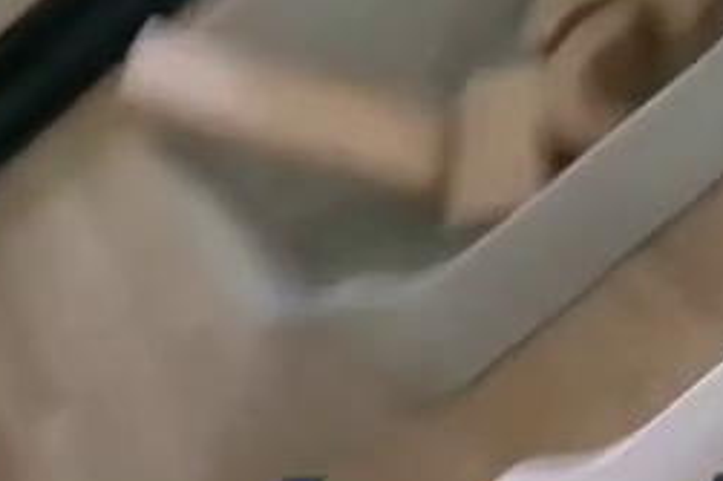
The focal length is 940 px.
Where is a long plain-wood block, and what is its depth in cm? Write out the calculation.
Position in the image: (211, 90)
Edge pixels: (127, 64), (446, 155)
Apparent size = sqrt((446 - 127)^2 + (155 - 64)^2) = 332 px
Physical size: about 11.1 cm
Distance = focal length * physical size / apparent size = 940 * 11.1 / 332 = 31.4 cm
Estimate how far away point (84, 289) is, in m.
0.422
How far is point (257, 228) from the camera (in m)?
0.356
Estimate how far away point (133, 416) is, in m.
0.372
